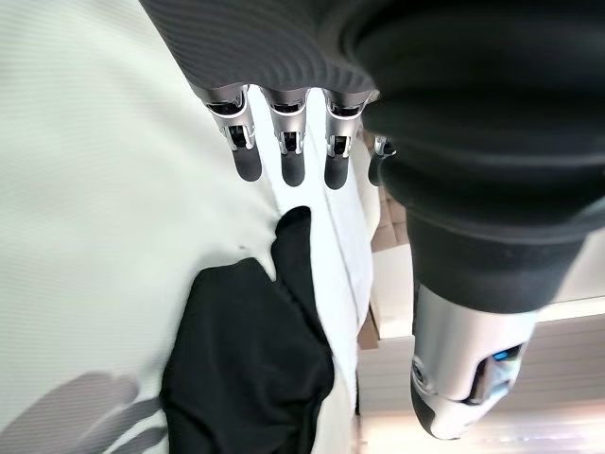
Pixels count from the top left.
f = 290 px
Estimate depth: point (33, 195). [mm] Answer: Estimated at 192 mm.
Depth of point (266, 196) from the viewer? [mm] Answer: Maybe 490 mm.
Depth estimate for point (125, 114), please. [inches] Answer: Looks like 10.0 in.
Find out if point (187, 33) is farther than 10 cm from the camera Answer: No.
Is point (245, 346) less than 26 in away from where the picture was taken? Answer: Yes.
